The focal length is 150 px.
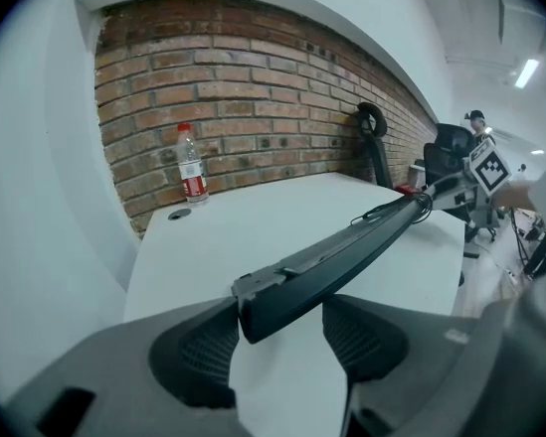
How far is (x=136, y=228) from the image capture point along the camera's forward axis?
404mm

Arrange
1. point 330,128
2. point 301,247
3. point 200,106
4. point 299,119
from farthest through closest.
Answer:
point 330,128 > point 299,119 > point 200,106 > point 301,247

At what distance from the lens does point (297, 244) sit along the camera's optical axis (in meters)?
0.254

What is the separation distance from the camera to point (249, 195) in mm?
471

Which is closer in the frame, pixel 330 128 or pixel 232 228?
pixel 232 228

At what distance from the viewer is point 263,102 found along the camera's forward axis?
0.443 metres

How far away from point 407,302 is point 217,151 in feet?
1.866

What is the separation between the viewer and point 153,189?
0.394 m

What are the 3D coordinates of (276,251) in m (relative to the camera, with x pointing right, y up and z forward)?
(0.006, -0.055, 0.242)

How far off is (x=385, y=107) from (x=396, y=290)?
1.197 m

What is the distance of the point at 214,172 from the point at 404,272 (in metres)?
0.544

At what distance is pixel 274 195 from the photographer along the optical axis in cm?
45.8

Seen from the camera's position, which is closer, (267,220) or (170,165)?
(267,220)

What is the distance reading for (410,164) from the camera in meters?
1.318

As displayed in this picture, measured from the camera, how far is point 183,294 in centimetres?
17.4

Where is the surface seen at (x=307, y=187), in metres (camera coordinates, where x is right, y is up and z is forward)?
(0.122, 0.111, 0.516)

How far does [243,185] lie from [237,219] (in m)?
0.235

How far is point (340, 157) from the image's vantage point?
713 mm

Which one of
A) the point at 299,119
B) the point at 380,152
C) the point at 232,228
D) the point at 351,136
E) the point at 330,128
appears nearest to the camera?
the point at 232,228

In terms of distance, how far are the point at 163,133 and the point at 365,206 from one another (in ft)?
1.983

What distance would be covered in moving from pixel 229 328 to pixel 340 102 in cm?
86.5

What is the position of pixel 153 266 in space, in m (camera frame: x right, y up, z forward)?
(-0.209, -0.082, 0.216)

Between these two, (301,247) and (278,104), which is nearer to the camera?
(301,247)
